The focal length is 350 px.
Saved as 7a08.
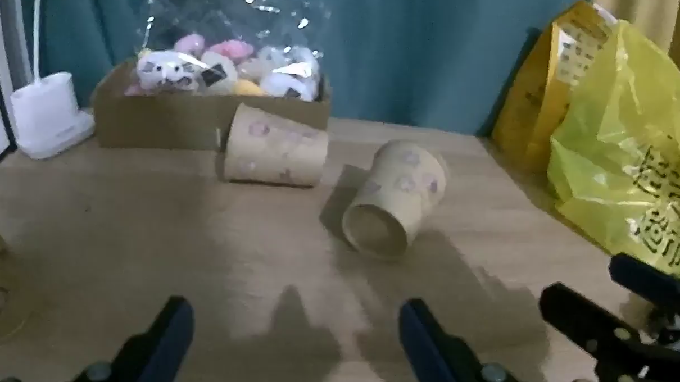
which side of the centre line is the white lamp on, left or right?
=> left
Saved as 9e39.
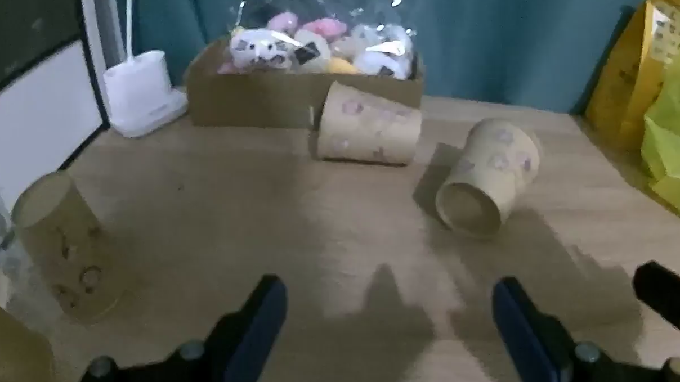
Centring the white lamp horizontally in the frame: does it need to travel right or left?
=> right
